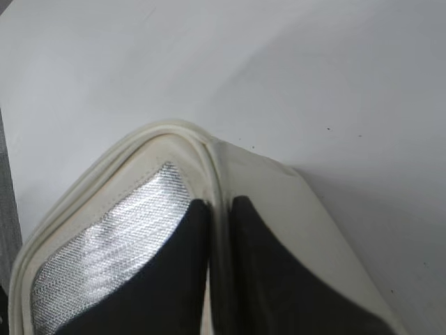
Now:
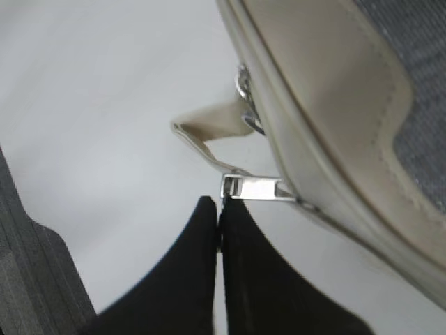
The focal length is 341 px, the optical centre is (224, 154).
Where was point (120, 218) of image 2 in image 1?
out of view
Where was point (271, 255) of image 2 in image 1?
on the gripper
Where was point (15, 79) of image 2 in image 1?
[24, 185]
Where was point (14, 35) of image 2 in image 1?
[28, 141]
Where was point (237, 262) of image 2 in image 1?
on the gripper
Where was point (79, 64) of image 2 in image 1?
[62, 191]
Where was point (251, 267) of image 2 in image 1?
on the gripper
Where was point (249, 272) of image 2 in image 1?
on the gripper
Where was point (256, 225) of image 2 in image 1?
on the gripper
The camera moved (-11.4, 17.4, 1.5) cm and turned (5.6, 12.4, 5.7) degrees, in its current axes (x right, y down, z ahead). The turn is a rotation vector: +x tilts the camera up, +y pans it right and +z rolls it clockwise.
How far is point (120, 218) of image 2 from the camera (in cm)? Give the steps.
Match in image 1: out of view, so can't triangulate
Estimated depth ≈ 24.3 cm
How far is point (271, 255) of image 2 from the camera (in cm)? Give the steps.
Match in image 1: it moves with the camera, so can't triangulate
Estimated depth ≈ 8.2 cm
